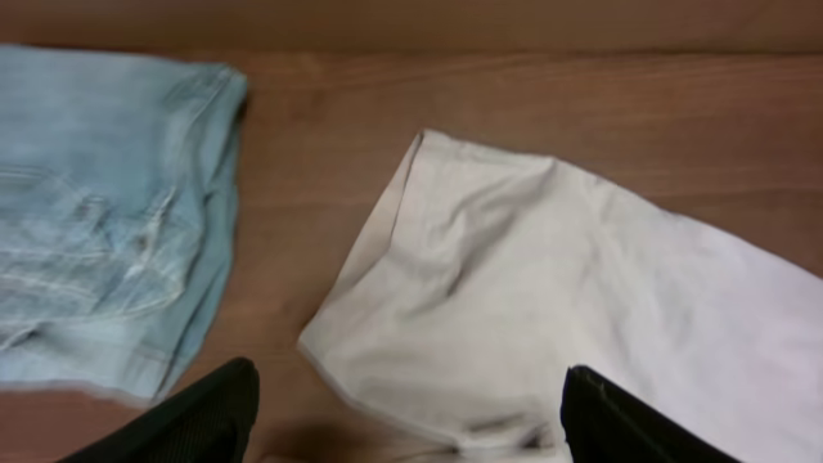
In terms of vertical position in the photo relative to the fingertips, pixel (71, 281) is further up.
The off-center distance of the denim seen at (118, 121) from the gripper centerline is 244 mm left.
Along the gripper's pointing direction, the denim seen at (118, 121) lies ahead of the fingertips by 276 mm.
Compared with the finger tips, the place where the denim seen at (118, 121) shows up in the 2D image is higher.
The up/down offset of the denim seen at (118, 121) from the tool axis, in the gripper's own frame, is 4 mm up.
